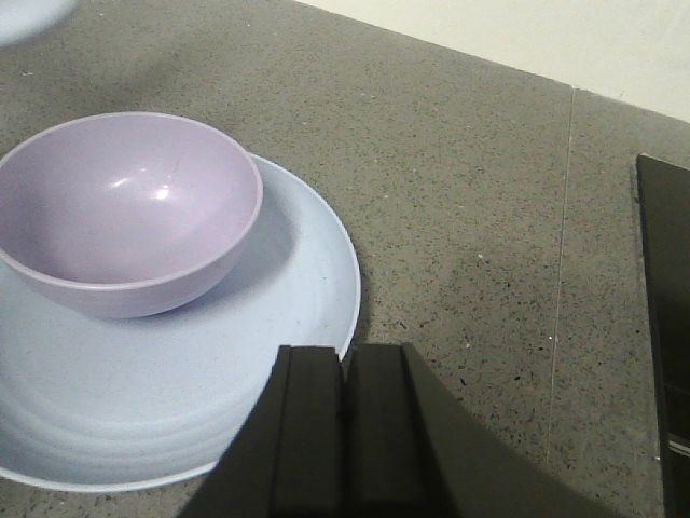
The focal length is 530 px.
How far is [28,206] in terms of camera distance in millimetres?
282

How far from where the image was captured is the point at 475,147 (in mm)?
462

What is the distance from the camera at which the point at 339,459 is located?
76mm

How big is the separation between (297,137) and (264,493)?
382 mm

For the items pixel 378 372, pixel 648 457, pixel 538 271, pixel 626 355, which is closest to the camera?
pixel 378 372

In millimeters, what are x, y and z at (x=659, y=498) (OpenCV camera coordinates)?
(162, 131, 274)

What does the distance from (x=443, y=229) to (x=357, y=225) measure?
0.064 meters

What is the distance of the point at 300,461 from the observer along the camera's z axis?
0.077 meters

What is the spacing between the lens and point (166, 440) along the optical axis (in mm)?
246

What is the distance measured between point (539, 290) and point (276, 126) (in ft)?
0.784

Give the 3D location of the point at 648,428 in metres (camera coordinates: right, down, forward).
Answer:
(0.171, 0.105, 0.301)

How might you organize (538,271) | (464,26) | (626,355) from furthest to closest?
(464,26)
(538,271)
(626,355)

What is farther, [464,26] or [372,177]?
[464,26]

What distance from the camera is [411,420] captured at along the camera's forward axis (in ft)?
0.293

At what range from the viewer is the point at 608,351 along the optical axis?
33.3 centimetres

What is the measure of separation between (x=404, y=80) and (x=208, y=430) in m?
0.387

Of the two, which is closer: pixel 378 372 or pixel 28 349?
pixel 378 372

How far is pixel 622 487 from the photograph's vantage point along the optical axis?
275mm

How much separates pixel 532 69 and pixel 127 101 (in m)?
0.408

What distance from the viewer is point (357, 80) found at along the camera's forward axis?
1.671ft

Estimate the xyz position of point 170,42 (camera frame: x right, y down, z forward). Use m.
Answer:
(-0.161, -0.187, 0.505)

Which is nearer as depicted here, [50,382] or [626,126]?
[50,382]

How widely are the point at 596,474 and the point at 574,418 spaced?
1.19 inches
